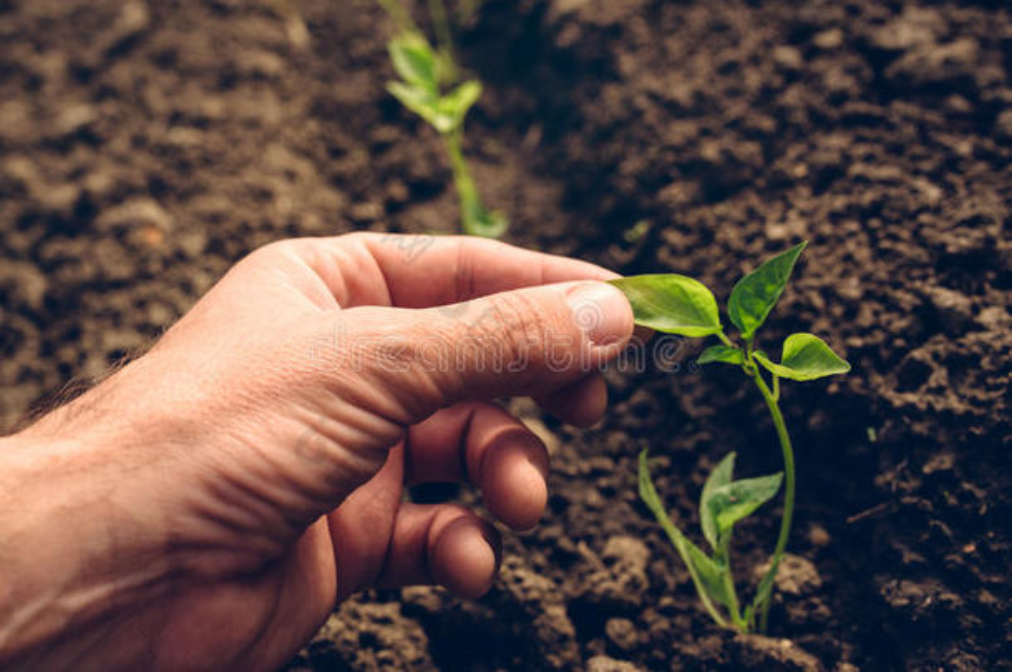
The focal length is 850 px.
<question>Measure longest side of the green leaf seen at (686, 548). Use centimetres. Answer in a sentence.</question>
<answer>The object referred to as the green leaf seen at (686, 548) is roughly 4.2 cm long.</answer>
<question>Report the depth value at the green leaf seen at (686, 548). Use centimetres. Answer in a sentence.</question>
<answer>The range from the camera to the green leaf seen at (686, 548) is 19.0 cm.</answer>
